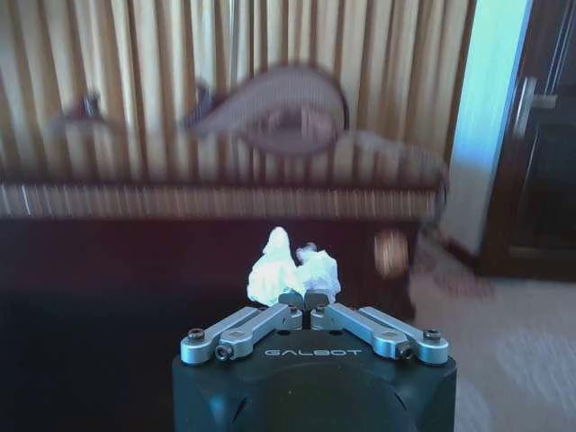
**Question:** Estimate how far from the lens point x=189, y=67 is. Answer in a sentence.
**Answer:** The camera sees point x=189, y=67 at a depth of 230 centimeters.

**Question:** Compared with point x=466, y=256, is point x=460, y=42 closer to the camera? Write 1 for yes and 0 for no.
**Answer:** 0

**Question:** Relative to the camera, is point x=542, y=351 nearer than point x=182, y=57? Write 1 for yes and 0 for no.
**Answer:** 1

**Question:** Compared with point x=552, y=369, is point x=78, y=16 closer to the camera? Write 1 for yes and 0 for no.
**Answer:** 0

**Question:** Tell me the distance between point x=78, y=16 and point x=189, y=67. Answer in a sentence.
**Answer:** Point x=78, y=16 and point x=189, y=67 are 72 centimeters apart.

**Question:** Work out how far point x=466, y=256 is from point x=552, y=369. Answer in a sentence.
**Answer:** Between point x=466, y=256 and point x=552, y=369, the distance is 84 centimeters.

